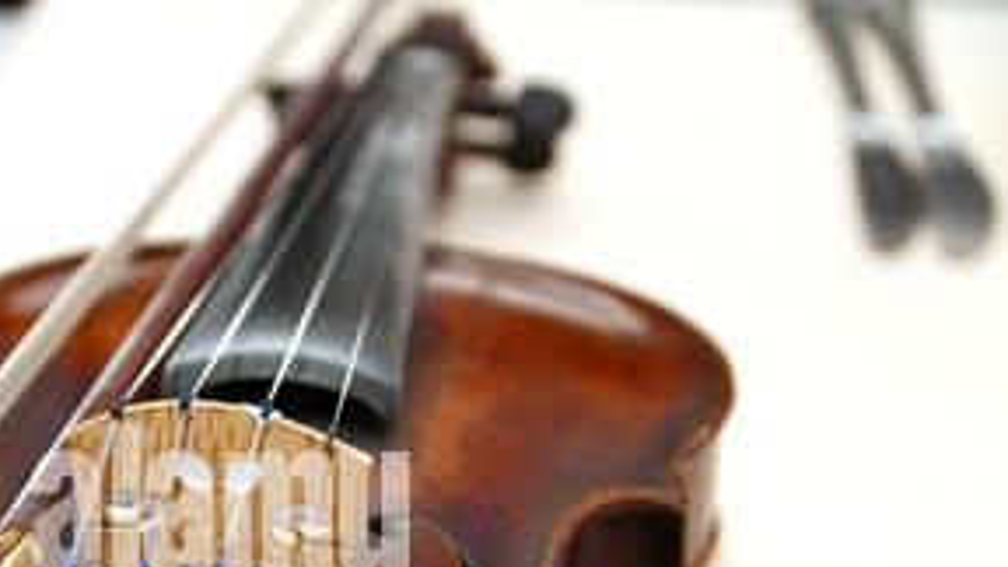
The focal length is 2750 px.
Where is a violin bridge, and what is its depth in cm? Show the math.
Pixel: (218, 498)
Edges: (75, 477), (365, 516)
Size in the image = √((365 − 75)² + (516 − 477)²) = 293 px
Actual size ≈ 4.3 cm
Depth = focal length × actual size ÷ size in the image = 2750 × 4.3 ÷ 293 = 40.4 cm
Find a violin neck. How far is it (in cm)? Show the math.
Pixel: (334, 260)
Edges: (260, 397), (442, 50)
Size in the image = √((442 − 260)² + (397 − 50)²) = 392 px
Actual size ≈ 6.9 cm
Depth = focal length × actual size ÷ size in the image = 2750 × 6.9 ÷ 392 = 48.4 cm
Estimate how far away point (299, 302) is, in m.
0.47
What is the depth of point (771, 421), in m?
0.58
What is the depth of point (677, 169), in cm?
70.7
